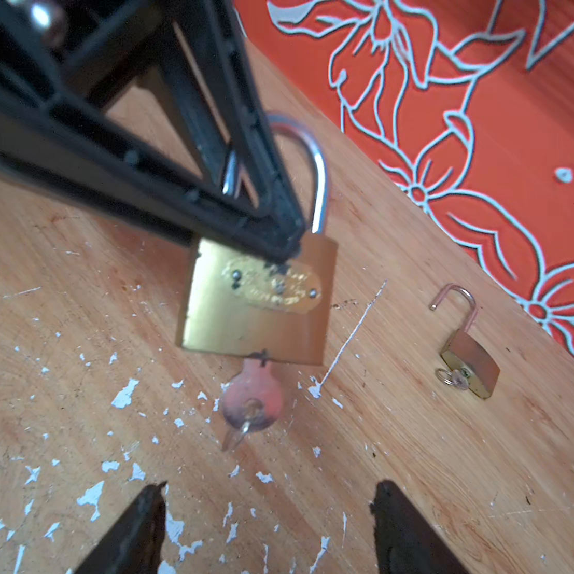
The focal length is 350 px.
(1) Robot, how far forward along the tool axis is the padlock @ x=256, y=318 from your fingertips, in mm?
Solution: Approximately 25 millimetres.
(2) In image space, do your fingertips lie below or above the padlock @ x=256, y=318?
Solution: Below.
